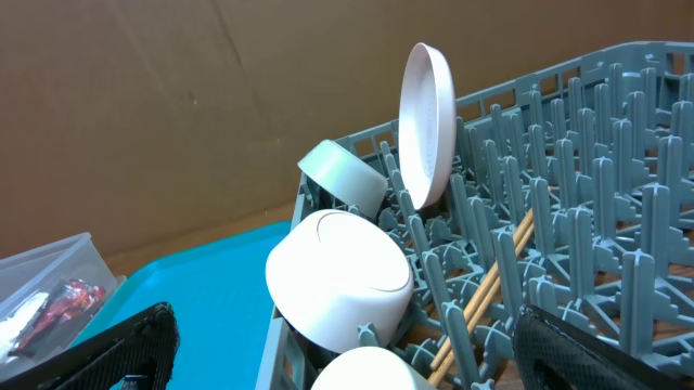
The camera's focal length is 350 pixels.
For alignment with the white plate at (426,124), would you move the gripper left or right?
Right.
For alignment with the grey dish rack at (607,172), would you move the gripper left or right?
Right.
For alignment with the white cup, would you move the gripper left or right?
Right.
Going 2 cm along the direction the fingers point: short of the white cup still? Reply YES or NO.
YES.
How far would the fingers have to move in a straight line to touch the white bowl at (338,283)? Measure in centimeters.
14.0 cm.
Robot self-check: advance 50 cm in gripper direction; still short of the grey dish rack? Reply YES or NO.
NO.
Report the distance the grey metal bowl at (342,177) lies ahead of the fingertips along the gripper's heading. Measure in centimeters.
29.3 cm.
